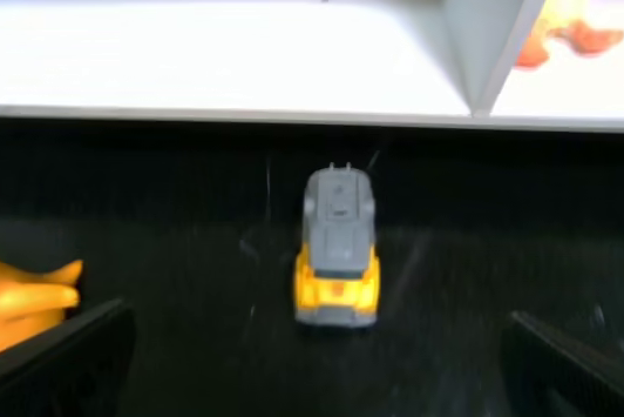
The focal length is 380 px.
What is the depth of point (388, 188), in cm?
35.9
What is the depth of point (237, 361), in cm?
27.2
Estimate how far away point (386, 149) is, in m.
0.387
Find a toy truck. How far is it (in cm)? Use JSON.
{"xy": [336, 260], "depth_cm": 24.0}
